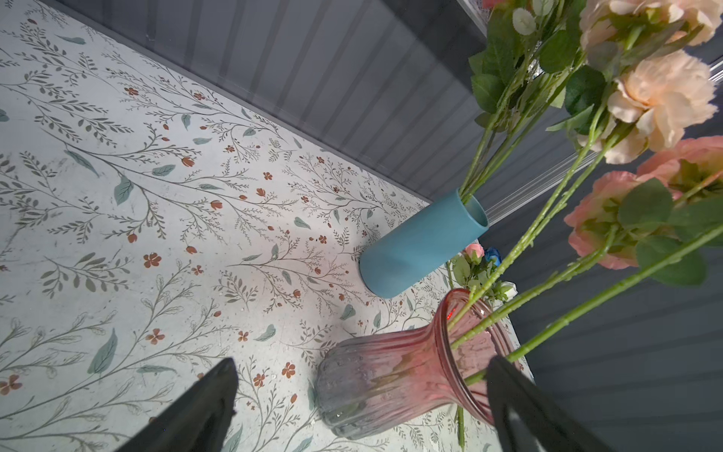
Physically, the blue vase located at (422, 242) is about 22.4 cm in length.
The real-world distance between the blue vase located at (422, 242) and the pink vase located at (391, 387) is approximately 19.0 cm.
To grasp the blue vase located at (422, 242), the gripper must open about 8.4 cm.
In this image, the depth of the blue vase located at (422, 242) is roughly 37.4 cm.
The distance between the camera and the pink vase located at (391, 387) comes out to 24.3 cm.
